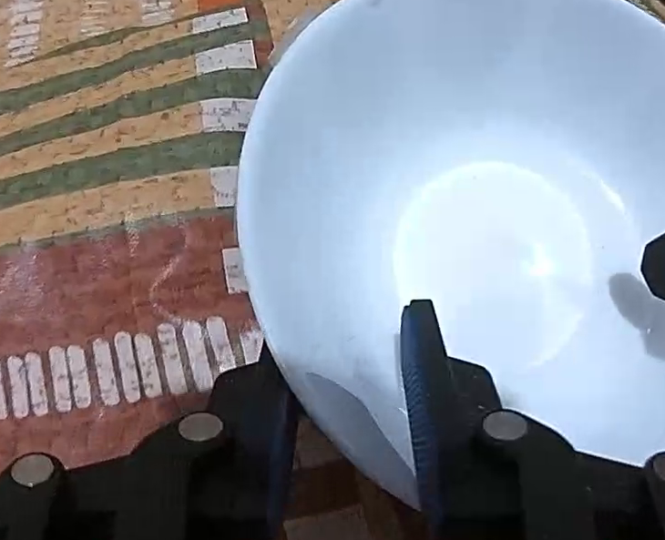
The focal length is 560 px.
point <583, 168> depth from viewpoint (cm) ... 16.1
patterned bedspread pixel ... <9, 29>
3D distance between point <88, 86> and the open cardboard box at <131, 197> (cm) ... not in view
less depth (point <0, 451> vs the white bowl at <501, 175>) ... point <0, 451>
